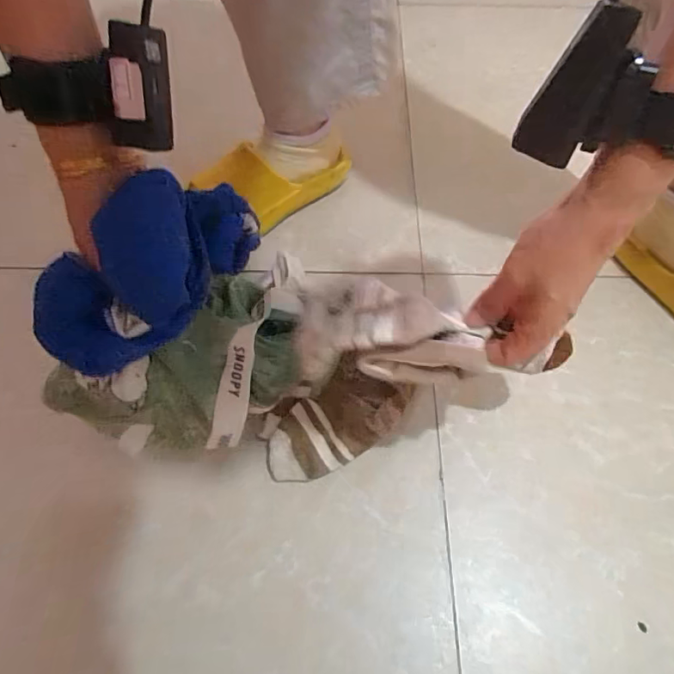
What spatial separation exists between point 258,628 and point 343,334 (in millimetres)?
239

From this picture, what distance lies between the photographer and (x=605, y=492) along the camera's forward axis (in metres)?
0.435

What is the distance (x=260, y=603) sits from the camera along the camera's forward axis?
1.269 ft

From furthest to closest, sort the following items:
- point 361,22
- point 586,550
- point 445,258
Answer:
point 445,258
point 361,22
point 586,550

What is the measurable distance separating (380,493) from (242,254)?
9.16 inches

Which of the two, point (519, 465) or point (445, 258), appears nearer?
point (519, 465)

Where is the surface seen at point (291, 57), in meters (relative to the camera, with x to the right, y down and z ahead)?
(-0.040, -0.249, 0.442)

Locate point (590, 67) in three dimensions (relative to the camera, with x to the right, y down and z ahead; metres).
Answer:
(0.115, -0.123, 0.226)

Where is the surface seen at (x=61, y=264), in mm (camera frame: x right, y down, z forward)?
(-180, -48, 325)

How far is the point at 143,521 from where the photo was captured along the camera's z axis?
412mm

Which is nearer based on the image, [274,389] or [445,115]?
[274,389]

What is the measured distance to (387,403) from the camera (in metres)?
0.448

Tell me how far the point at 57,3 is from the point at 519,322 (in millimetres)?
333

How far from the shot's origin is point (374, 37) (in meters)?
0.468

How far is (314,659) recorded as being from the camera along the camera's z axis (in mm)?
366

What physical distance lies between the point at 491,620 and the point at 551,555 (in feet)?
0.238

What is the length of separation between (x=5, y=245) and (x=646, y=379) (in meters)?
0.821

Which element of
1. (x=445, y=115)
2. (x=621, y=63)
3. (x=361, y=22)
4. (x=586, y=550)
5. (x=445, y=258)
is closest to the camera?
(x=621, y=63)

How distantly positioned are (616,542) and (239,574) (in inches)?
12.32

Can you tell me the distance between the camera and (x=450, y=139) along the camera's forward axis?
0.749 metres

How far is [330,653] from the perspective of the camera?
0.367 m

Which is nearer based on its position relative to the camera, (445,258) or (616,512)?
(616,512)

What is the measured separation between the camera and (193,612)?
0.384 metres
